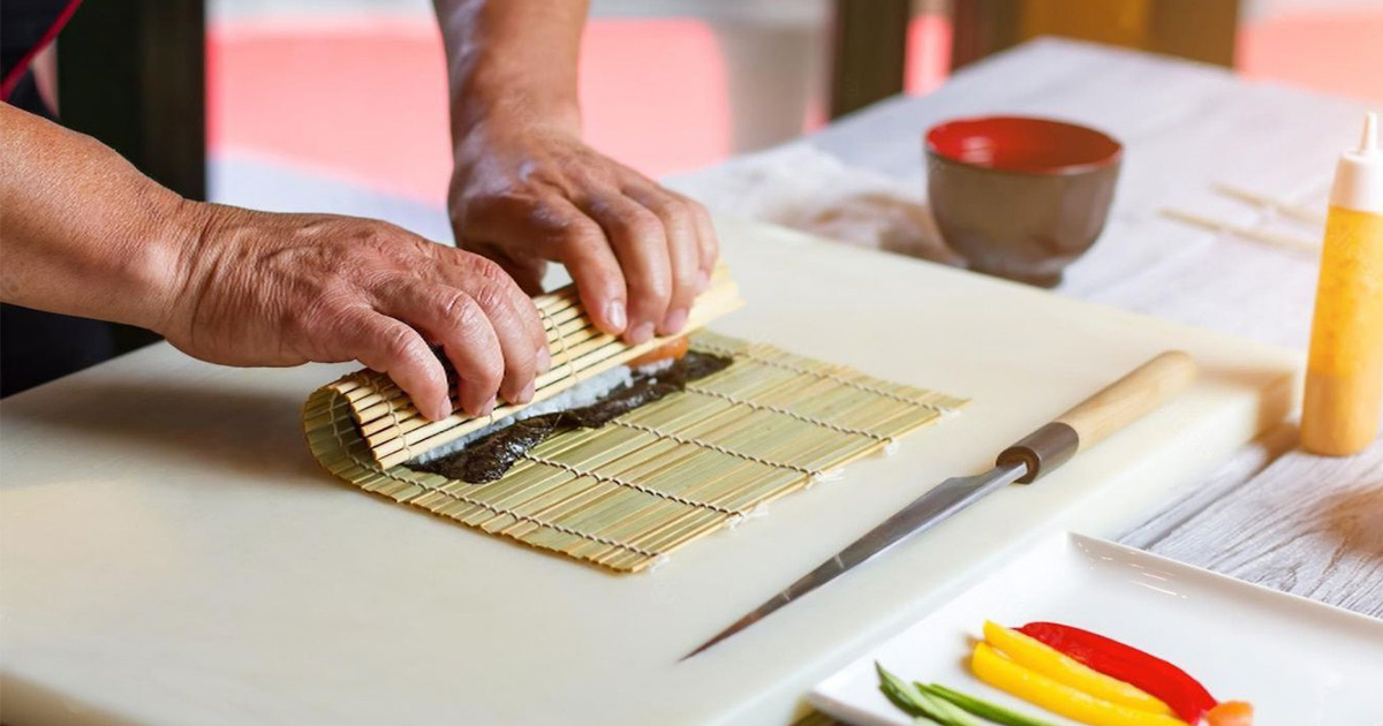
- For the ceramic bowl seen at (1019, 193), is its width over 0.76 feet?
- Nope.
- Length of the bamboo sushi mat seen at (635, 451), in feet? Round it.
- About 1 foot.
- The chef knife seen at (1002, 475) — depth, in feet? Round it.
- About 4 feet.
